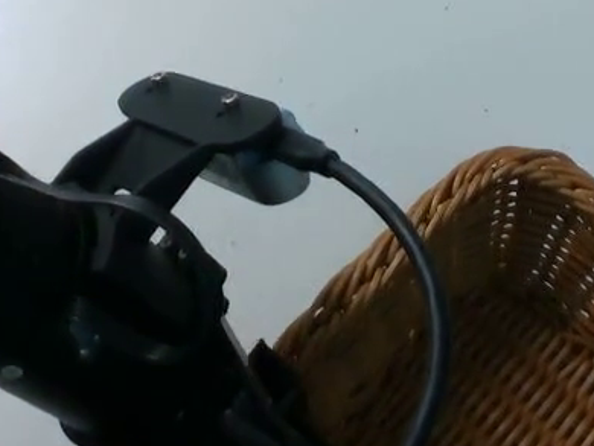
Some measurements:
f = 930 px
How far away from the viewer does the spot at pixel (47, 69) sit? 43.5 centimeters
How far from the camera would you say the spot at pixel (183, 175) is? 27.9 centimeters
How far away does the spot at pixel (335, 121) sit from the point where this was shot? 43.0 centimeters
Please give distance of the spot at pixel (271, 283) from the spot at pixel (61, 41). 15.1 centimeters
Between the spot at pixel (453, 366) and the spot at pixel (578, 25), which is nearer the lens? The spot at pixel (453, 366)
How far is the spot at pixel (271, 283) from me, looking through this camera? 40.3 centimeters
